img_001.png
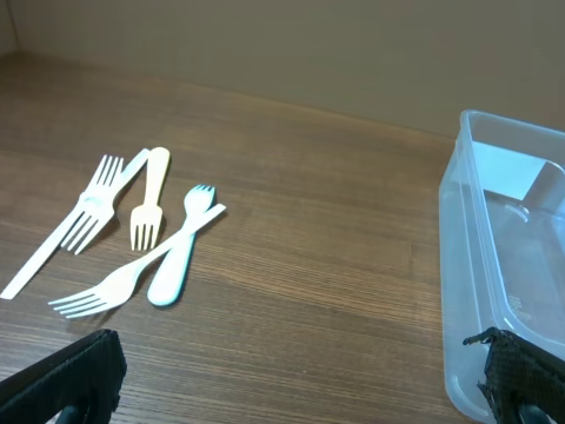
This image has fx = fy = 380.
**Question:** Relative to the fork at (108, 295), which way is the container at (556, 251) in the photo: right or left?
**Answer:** right

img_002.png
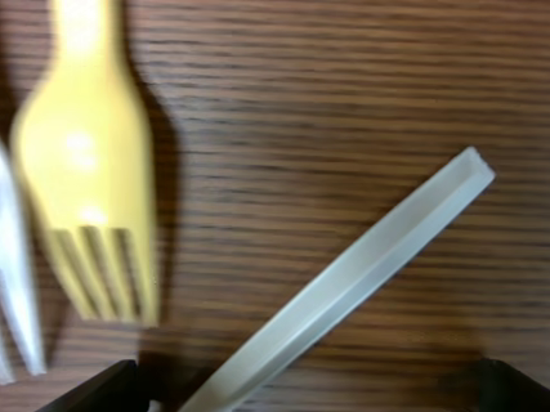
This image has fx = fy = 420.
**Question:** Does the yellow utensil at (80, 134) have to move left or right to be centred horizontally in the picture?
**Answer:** right

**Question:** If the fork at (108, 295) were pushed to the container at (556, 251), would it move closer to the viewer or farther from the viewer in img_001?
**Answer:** farther

